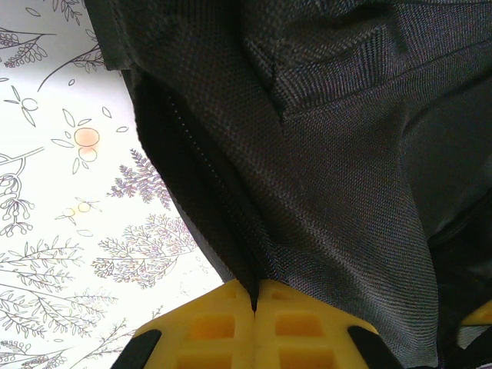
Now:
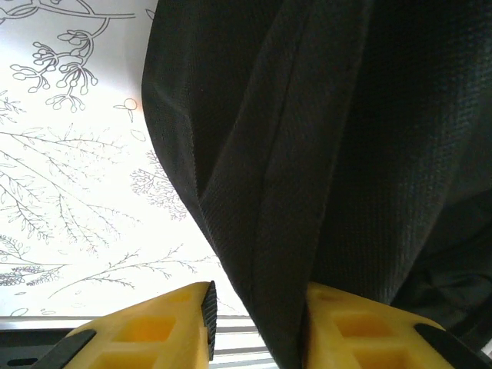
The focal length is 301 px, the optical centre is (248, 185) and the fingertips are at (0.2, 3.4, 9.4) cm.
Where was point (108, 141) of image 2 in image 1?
[62, 245]
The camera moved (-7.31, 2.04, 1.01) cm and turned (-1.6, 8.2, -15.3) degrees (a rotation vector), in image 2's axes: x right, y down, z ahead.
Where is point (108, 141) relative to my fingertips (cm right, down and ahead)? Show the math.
Match in image 1: (62, 245)
Lens distortion: small
Corrected for the turn = (62, 245) rotated by (1.6, -8.2, 15.3) degrees = (-12, 180)
Disparity in x = -12 − 108 = -120 px
Pixels from centre = -12 − 248 = -260 px
Depth = (focal length × move right − pixels from centre × move ahead) / disparity = (301 × (-7.31) − (-260) × 1.01) / (-120) = (-2200.31 − (-262.6)) / (-120) = -1937.71 / (-120) = 16.1 cm
Right of the camera = (x − centre x) × depth / focal length = (108 − 248) × 16.1 / 301 = -7.5 cm
Down from the camera = (y − centre y) × depth / focal length = (141 − 185) × 16.1 / 301 = -2.4 cm
Offset = (right, down, depth) − fingertips = (-7.5, -2.4, 16.1) − (0.2, 3.4, 9.4) = (-7.7, -5.8, 6.7) cm
Between the fingers? no
